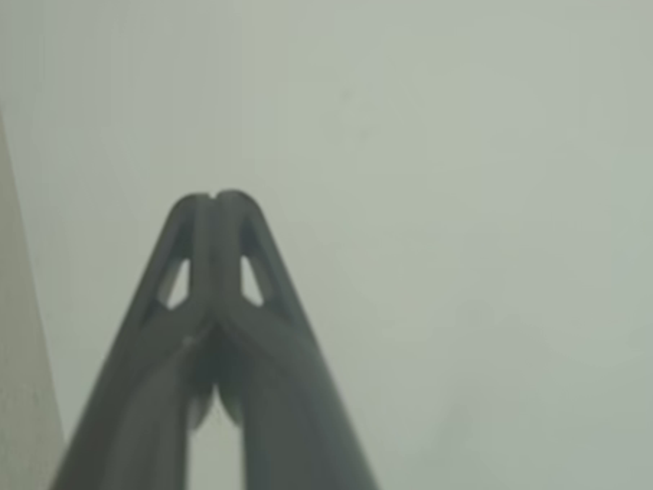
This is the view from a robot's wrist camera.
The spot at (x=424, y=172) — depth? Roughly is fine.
About 74 centimeters.
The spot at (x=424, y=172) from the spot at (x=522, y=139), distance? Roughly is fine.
About 10 centimeters.
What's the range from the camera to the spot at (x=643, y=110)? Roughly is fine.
About 72 centimeters.
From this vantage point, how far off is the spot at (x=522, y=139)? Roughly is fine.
About 72 centimeters.
